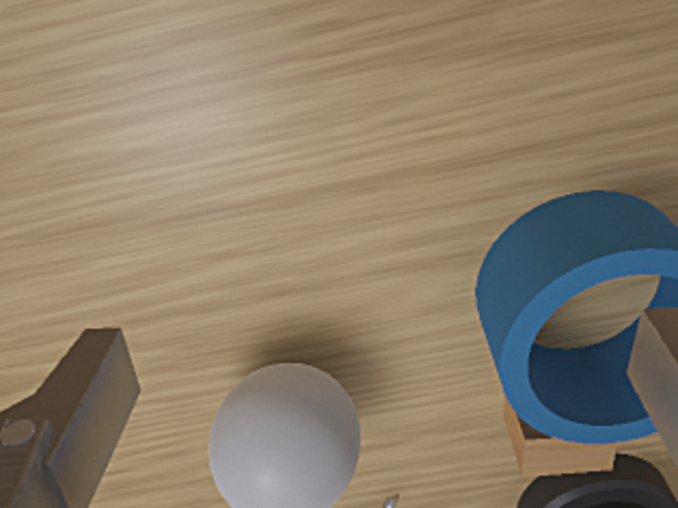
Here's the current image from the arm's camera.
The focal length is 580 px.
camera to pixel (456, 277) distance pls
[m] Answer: Somewhere near 0.264 metres.
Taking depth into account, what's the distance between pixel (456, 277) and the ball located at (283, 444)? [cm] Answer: 10.2 centimetres or so.
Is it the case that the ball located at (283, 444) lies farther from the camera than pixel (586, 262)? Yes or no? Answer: yes
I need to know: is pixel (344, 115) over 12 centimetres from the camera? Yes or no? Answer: yes
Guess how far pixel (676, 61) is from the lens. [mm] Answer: Roughly 210 millimetres.
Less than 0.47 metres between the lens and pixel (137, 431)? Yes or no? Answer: yes
